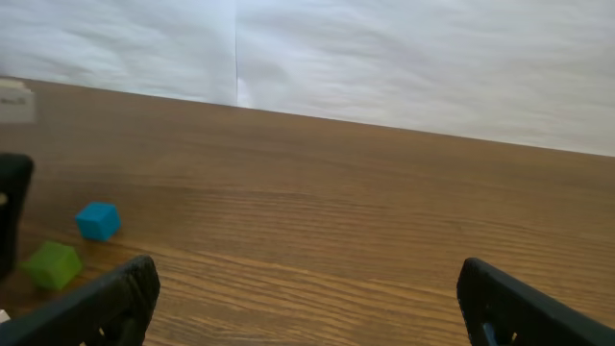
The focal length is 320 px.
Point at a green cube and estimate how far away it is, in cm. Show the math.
Position in the image: (52, 267)
Edge pixels: (38, 249), (69, 282)
Size in the image = sqrt((69 - 38)^2 + (282 - 249)^2) = 45 px
Actual size: about 3.8 cm
Distance = focal length * actual size / size in the image = 320 * 3.8 / 45 = 27.0 cm
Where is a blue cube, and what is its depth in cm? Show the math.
Position in the image: (97, 219)
Edge pixels: (98, 202), (98, 239)
Size in the image = 239 - 202 = 37 px
Actual size: about 3.9 cm
Distance = focal length * actual size / size in the image = 320 * 3.9 / 37 = 33.7 cm
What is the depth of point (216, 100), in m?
0.65
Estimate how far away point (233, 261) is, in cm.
31.3
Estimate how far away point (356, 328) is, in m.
0.26
